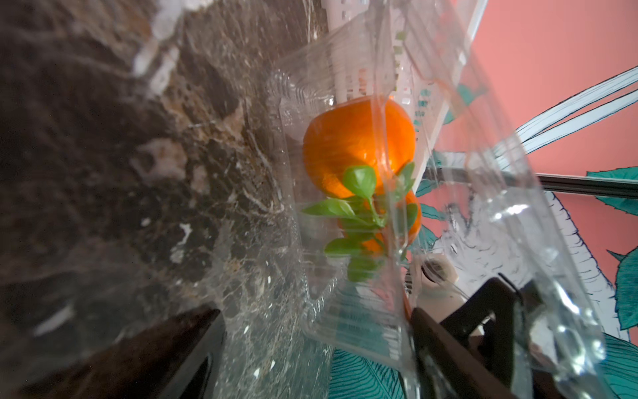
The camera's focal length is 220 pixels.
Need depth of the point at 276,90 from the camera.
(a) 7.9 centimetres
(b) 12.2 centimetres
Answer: b
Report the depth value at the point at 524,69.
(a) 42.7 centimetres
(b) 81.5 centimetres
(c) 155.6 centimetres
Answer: a
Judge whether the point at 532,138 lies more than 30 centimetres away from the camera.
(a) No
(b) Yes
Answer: b
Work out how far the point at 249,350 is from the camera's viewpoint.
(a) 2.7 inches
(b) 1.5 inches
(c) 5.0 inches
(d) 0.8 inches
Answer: c
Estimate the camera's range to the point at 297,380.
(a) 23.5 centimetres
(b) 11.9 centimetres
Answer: a
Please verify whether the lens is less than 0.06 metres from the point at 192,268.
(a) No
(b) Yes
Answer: a
